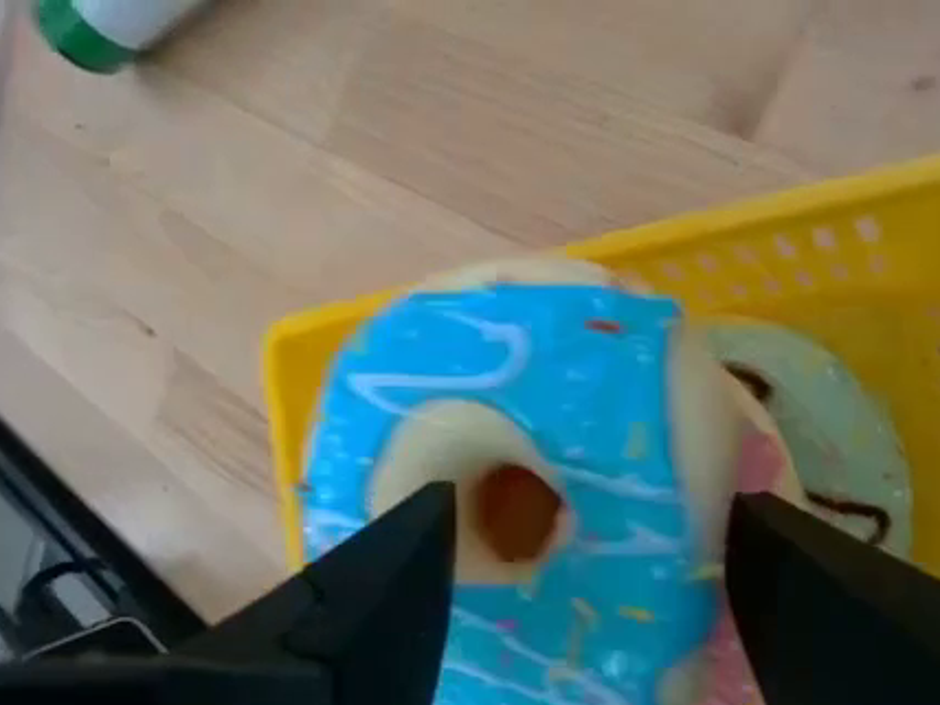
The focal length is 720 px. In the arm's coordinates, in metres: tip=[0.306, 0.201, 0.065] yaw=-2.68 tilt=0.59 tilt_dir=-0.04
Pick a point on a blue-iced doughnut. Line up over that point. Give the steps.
Blue-iced doughnut: at (497, 539)
Where the gripper would land: (598, 513)
Error right in the image ≈ -0.012 m
Error up in the image ≈ -0.003 m
Image right, in the arm's axes = (cos(yaw), sin(yaw)) = (cos(-2.68), sin(-2.68)) = (-0.895, -0.445)
Image up, in the arm's axes = (-sin(yaw), cos(yaw)) = (0.445, -0.895)
Move = error right × image right + error up × image up = -0.012 × (-0.895, -0.445) + (-0.003) × (0.445, -0.895) = (0.009, 0.008) m
Goal = tip + move = (0.306, 0.201) + (0.009, 0.008) = (0.315, 0.209) m
Length of the move = √(0.009² + 0.008²) = 0.012 m
Already lined up (within 0.02 m)? 0.012 < 0.02, so yes
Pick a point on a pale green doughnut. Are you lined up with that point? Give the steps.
Pale green doughnut: at (811, 449)
Where the gripper would land: (598, 513)
Error right in the image ≈ 0.024 m
Error up in the image ≈ 0.005 m
Image right, in the arm's axes = (cos(yaw), sin(yaw)) = (cos(-2.68), sin(-2.68)) = (-0.895, -0.445)
Image up, in the arm's axes = (-sin(yaw), cos(yaw)) = (0.445, -0.895)
Move = error right × image right + error up × image up = 0.024 × (-0.895, -0.445) + 0.005 × (0.445, -0.895) = (-0.019, -0.015) m
Goal = tip + move = (0.306, 0.201) + (-0.019, -0.015) = (0.287, 0.186) m
Length of the move = √((-0.019)² + (-0.015)²) = 0.024 m
Lined up (within 0.02 m)? 0.024 ≥ 0.02, so no
